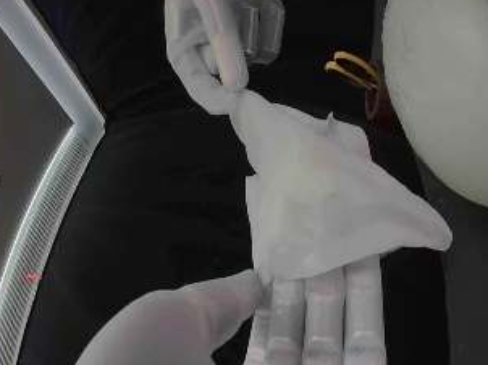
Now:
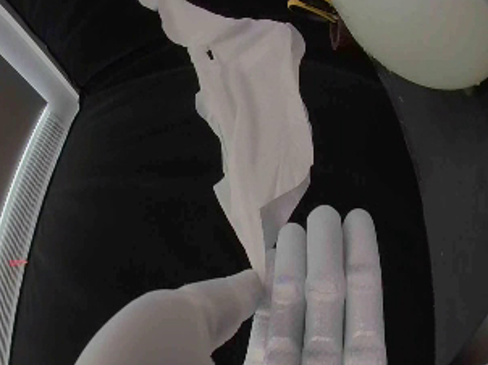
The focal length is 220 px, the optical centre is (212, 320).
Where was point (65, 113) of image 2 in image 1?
[90, 136]
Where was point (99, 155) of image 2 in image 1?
[121, 184]
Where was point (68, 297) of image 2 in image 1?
[80, 322]
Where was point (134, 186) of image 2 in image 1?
[154, 222]
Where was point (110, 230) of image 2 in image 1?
[127, 262]
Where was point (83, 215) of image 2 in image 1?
[101, 242]
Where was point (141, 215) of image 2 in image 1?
[159, 253]
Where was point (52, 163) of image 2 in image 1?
[74, 184]
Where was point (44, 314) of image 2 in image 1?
[54, 333]
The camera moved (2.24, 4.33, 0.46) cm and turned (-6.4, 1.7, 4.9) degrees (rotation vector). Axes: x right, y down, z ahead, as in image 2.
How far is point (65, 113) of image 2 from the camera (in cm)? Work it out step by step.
Match in image 1: (90, 136)
Lens distortion: too large to triangulate
Estimated depth ≈ 97.4 cm
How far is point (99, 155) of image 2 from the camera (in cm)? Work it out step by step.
Match in image 1: (121, 184)
Lens distortion: too large to triangulate
Estimated depth ≈ 89.7 cm
